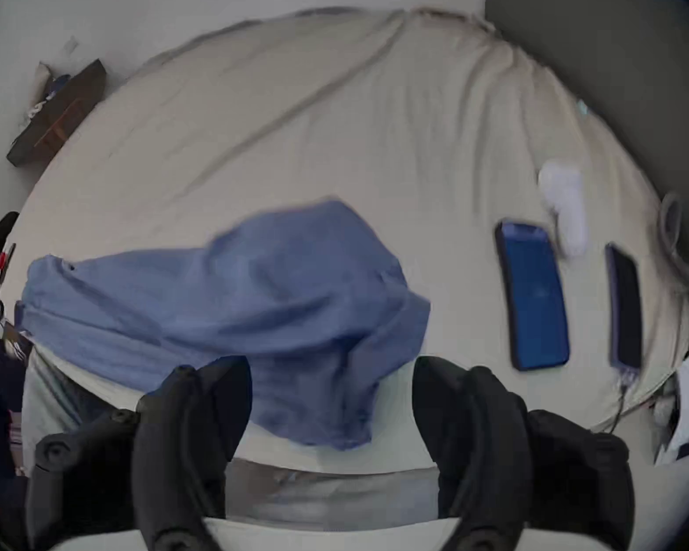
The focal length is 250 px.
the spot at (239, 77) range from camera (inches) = 15.9
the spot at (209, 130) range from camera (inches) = 12.8
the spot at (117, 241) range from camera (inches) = 9.8
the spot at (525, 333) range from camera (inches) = 7.7
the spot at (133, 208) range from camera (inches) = 10.7
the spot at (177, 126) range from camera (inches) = 13.6
